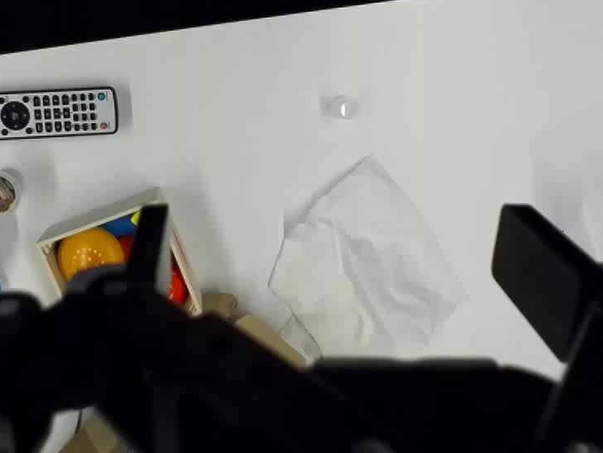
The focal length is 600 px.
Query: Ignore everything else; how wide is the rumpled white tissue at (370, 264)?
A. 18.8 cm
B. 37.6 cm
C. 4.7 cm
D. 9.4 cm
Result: A
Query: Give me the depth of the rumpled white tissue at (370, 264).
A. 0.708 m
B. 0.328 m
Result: A
